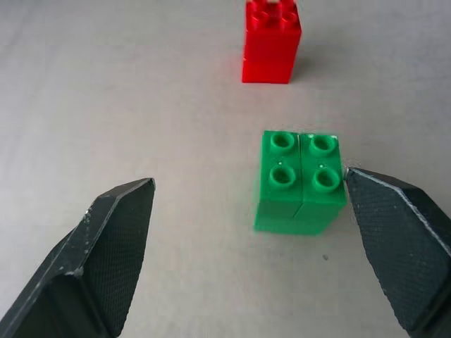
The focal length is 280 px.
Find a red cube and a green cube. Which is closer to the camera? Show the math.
Red cube: at (271, 46), depth ≈ 15.6 cm
Green cube: at (299, 183), depth ≈ 10.2 cm
Compare the depths: 10.2 < 15.6
Closer: green cube
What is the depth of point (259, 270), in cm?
11.5
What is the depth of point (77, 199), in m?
0.129
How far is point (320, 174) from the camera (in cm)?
10.2
